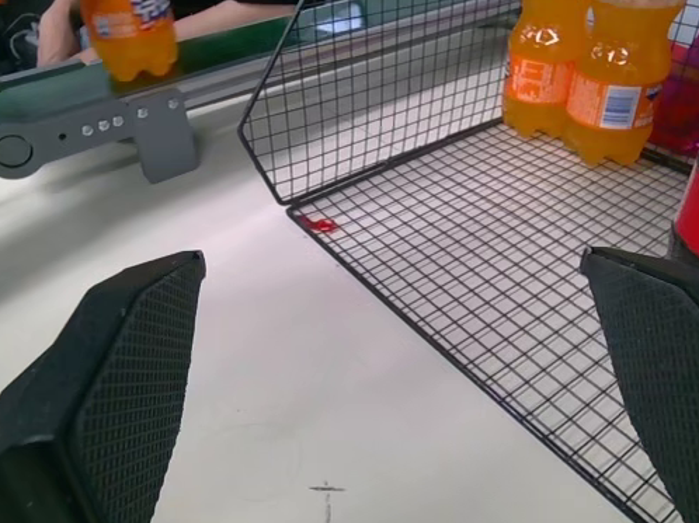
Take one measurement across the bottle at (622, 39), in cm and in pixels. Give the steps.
Actual size ≈ 5.4 cm
Endpoints: (591, 32), (669, 52)
Size in pixels = √((669 - 591)² + (52 - 32)²) = 81 px
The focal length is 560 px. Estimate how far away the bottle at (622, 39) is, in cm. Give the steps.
Depth = focal length × actual size / size in pixels = 560 × 5.4 / 81 = 37.3 cm
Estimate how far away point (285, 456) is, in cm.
24.2
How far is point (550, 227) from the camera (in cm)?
36.6
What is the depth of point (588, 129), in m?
0.40
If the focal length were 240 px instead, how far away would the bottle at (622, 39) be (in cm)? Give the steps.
Depth = focal length × actual size / size in pixels = 240 × 5.4 / 81 = 16.0 cm
